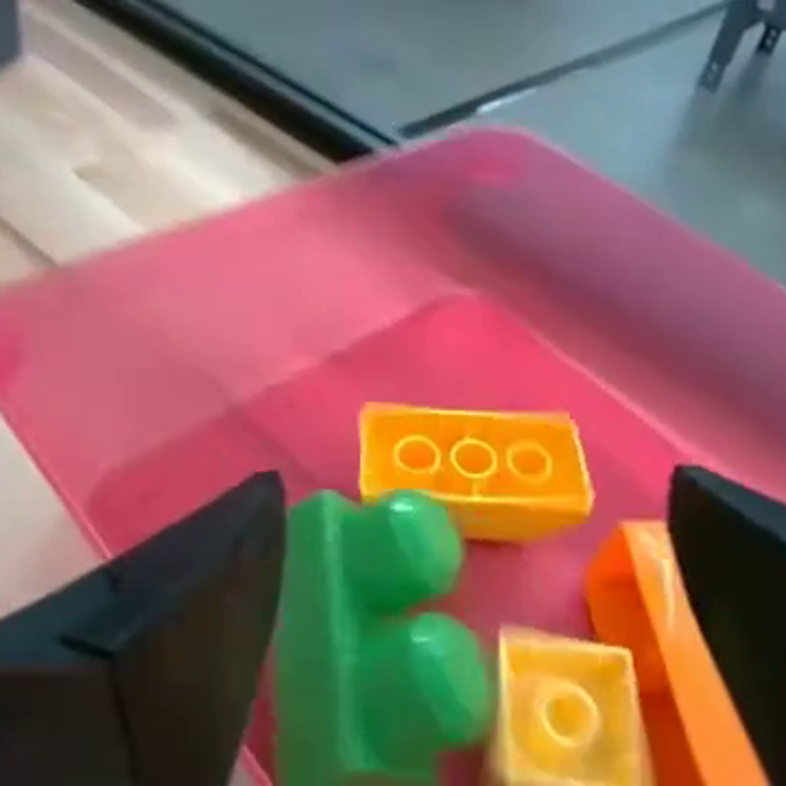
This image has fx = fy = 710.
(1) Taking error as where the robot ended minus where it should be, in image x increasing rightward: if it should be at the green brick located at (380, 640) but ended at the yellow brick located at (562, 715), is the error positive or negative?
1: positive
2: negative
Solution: 1: positive
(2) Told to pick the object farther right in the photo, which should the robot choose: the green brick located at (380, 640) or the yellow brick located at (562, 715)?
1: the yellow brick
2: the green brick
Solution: 1: the yellow brick
